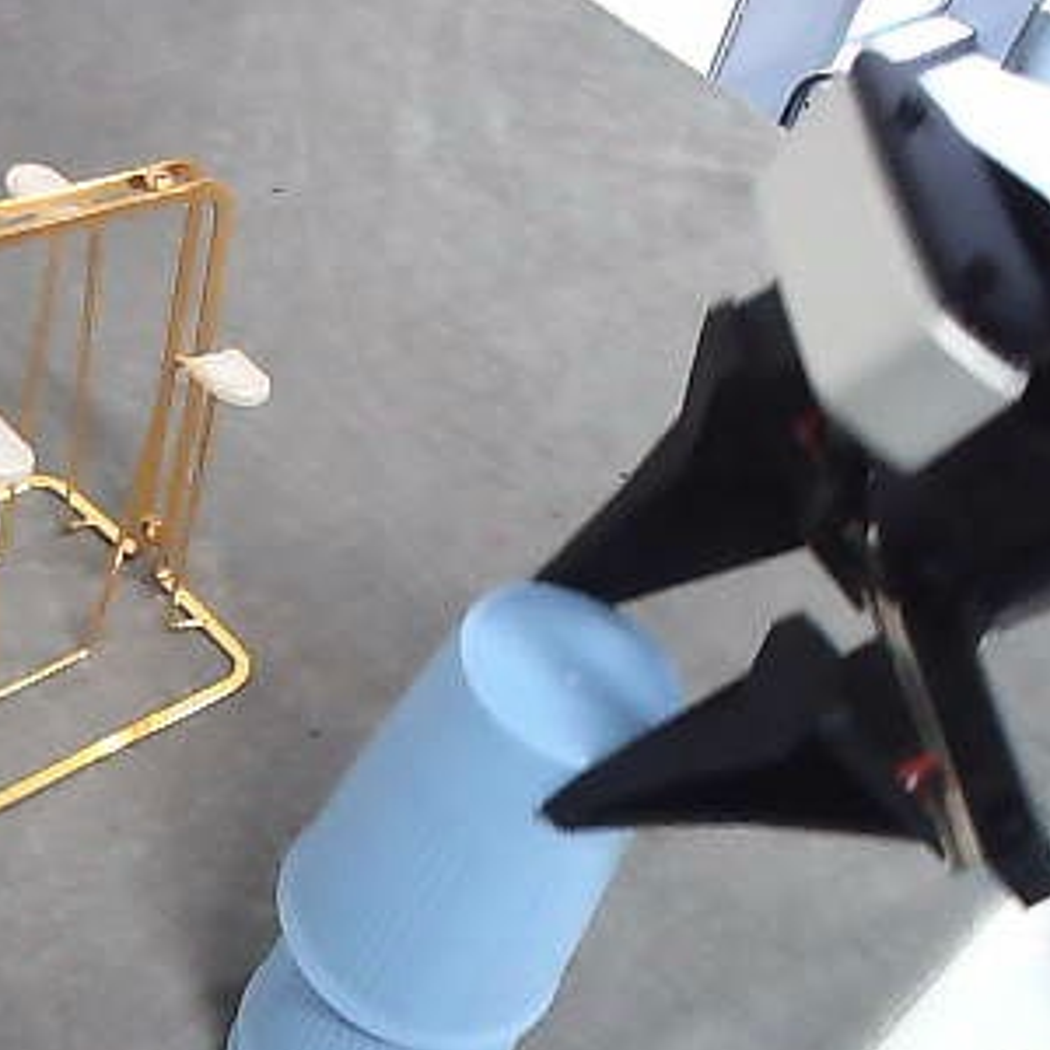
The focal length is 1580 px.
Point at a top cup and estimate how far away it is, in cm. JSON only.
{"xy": [460, 834], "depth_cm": 36.4}
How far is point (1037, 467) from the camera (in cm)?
28.0
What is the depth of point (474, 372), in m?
0.777
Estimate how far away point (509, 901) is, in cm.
37.4
